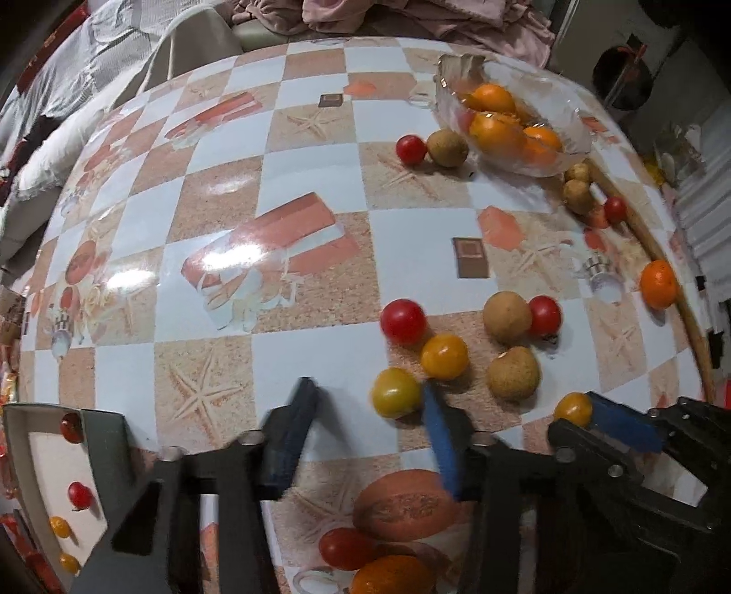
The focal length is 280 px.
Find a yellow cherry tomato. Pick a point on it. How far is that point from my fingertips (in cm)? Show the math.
Where the fingertips would meet: at (368, 385), depth ≈ 13.1 cm
Yellow cherry tomato: at (445, 359), depth ≈ 11.6 cm
Ahead = object depth − fingertip depth = 11.6 − 13.1 = -1.5 cm
Right of the fingertips ≈ 3.3 cm
Down from the fingertips ≈ -1.4 cm
Total distance = √(ahead² + right² + down²) = √((-1.5)² + 3.3² + (-1.4)²) = 3.9 cm
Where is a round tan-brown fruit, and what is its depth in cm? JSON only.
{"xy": [506, 312], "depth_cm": 11.8}
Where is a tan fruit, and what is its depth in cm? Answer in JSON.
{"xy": [580, 201], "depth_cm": 14.7}
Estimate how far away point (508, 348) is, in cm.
13.4
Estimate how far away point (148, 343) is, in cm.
12.8
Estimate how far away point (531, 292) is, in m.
0.143
